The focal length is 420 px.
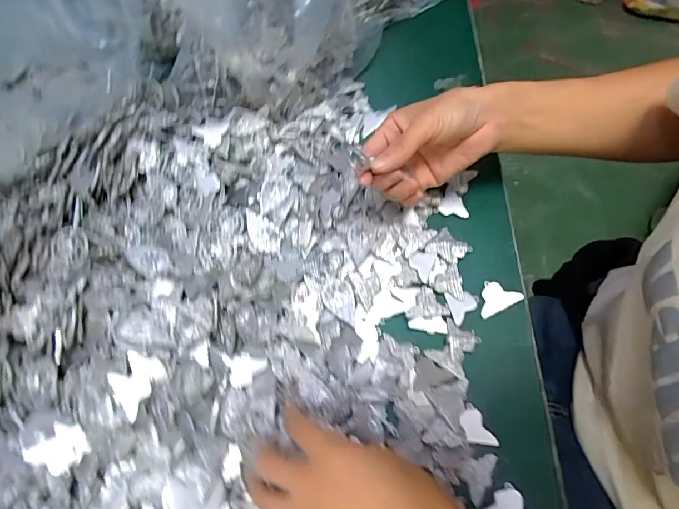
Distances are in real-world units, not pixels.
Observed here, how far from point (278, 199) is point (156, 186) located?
12.1 centimetres

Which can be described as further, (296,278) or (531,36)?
(531,36)

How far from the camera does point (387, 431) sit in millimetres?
322

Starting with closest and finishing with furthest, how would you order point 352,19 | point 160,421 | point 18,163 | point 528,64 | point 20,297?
point 160,421, point 20,297, point 18,163, point 352,19, point 528,64

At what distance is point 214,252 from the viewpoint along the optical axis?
0.39 metres

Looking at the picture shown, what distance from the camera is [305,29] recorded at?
18.66 inches

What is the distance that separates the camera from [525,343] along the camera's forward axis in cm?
34.9

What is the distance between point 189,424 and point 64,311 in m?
0.14

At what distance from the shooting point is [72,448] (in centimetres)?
31.4

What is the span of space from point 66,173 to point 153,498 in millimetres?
294

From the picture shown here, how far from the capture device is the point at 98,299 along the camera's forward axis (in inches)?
13.79

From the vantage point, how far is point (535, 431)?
31.9cm

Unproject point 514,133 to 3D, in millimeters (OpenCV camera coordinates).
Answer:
(141, -98, 341)

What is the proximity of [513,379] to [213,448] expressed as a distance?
0.24m

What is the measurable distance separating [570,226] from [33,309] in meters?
1.12

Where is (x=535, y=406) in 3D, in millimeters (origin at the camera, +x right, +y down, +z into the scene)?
(153, 118, 330)

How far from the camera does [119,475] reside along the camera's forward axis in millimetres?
297

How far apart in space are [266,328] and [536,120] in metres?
0.28

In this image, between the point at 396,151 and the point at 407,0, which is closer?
the point at 396,151

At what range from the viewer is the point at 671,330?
0.22 metres

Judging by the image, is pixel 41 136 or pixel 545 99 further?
pixel 41 136

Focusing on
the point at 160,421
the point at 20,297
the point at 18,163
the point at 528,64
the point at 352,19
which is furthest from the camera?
the point at 528,64

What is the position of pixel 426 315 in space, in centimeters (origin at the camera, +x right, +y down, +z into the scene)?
(7.3, 5.2, 35.7)
